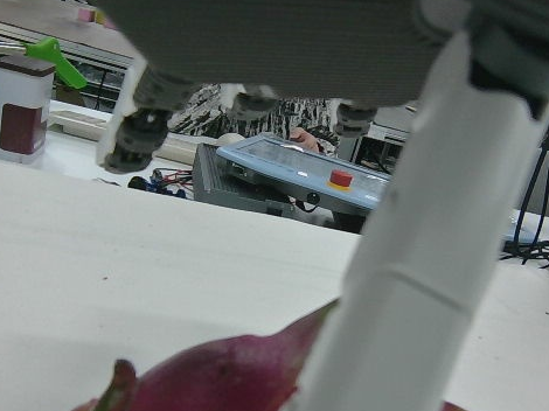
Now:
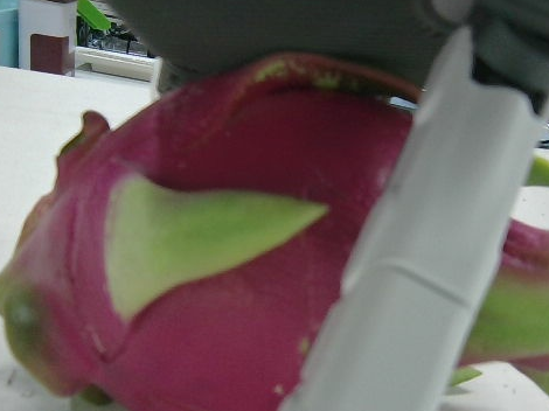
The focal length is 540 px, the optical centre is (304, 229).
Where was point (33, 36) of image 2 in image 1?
[5, 107]
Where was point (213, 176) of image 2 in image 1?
out of view
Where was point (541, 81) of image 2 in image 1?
on the gripper
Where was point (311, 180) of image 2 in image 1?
out of view
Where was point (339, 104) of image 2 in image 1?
out of view
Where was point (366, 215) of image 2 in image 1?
out of view
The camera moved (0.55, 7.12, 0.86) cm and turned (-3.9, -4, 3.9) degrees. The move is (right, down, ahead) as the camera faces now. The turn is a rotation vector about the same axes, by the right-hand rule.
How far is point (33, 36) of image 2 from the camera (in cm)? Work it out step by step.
In image 1: (5, 107)
Lens distortion: small
With the camera's turn undone = (5, 107) rotated by (3.9, 4, -3.9) degrees = (40, 92)
Disparity in y = 92 - 36 = 56 px
Pixels from centre = 92 - 229 = -137 px
Depth = (focal length * move down - pixels from centre * move ahead) / disparity = (540 * 7.12 - (-137) * 0.86) / 56 = (3844.8 - (-117.82)) / 56 = 3962.62 / 56 = 70.8 cm
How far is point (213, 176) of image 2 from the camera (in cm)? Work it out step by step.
In image 1: out of view, so can't triangulate
Depth by eye ≈ 9.4 cm
